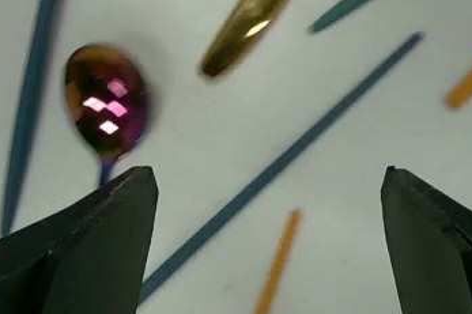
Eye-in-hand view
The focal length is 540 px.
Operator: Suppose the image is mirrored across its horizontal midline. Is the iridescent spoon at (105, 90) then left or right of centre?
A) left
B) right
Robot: A) left
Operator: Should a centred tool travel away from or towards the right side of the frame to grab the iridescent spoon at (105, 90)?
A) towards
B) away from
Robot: B) away from
